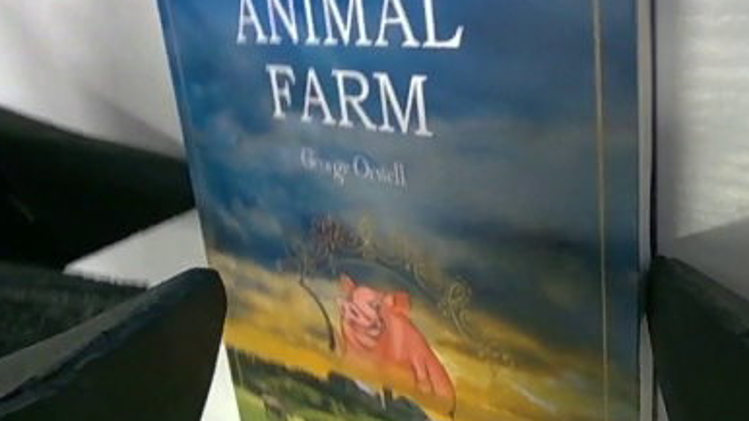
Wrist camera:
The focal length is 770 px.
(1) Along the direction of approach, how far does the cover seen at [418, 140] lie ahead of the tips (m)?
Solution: Ignoring sideways offset, the cover seen at [418, 140] is ahead of the fingertips along the tool axis by 0.027 m.
